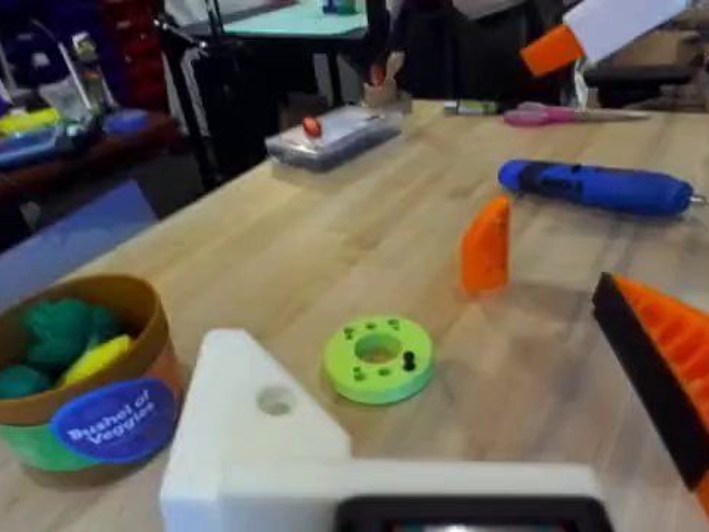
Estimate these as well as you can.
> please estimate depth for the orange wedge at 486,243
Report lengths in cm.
Roughly 48.2 centimetres.
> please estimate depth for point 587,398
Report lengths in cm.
Roughly 38.6 centimetres.
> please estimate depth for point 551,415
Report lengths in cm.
Roughly 37.8 centimetres.
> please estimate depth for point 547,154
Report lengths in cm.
Roughly 75.6 centimetres.
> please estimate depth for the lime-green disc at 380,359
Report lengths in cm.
Roughly 43.9 centimetres.
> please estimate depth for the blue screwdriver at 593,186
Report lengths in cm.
Roughly 59.0 centimetres.
